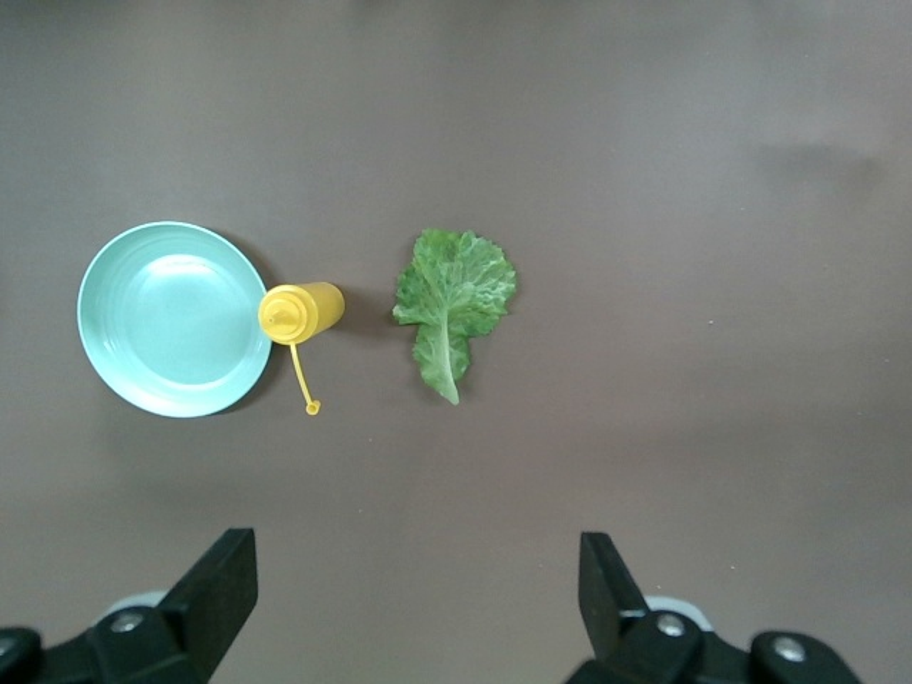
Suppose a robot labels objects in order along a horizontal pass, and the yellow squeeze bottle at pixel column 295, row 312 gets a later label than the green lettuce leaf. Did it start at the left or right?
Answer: Right
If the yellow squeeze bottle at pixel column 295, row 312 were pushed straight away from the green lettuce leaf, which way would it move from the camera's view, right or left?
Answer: Left
